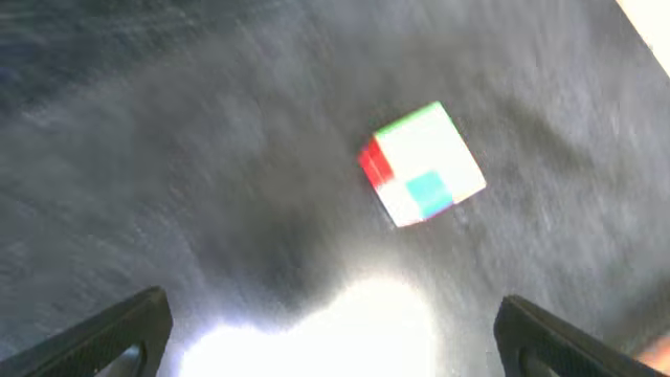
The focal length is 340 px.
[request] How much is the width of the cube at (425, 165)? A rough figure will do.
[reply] About 7cm across.
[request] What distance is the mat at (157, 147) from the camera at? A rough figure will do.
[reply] It's 24cm away.
